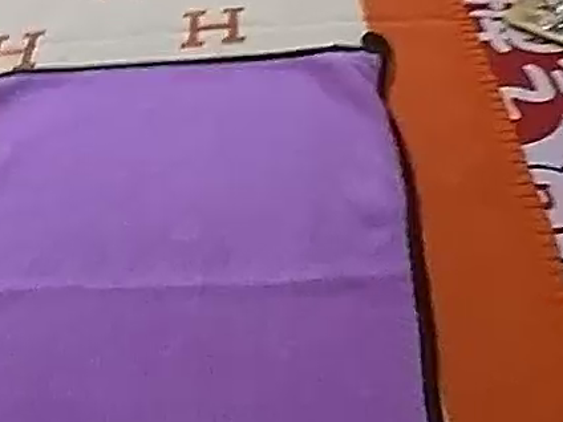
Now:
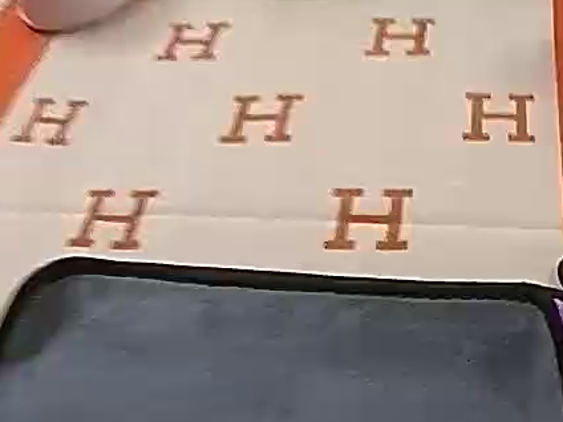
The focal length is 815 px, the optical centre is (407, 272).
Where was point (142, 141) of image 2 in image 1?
[26, 3]
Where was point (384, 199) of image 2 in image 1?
[223, 15]
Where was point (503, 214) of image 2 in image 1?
[315, 15]
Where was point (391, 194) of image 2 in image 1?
[228, 11]
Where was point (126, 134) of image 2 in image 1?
[12, 1]
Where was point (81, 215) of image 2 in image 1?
out of view
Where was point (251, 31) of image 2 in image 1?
out of view
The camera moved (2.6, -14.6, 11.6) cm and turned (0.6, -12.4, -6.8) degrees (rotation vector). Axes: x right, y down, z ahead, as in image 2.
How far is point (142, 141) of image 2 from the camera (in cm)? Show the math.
Match in image 1: (26, 3)
Lens distortion: too large to triangulate
Estimated depth ≈ 49.3 cm
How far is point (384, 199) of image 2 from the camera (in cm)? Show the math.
Match in image 1: (223, 15)
Lens distortion: too large to triangulate
Estimated depth ≈ 45.5 cm
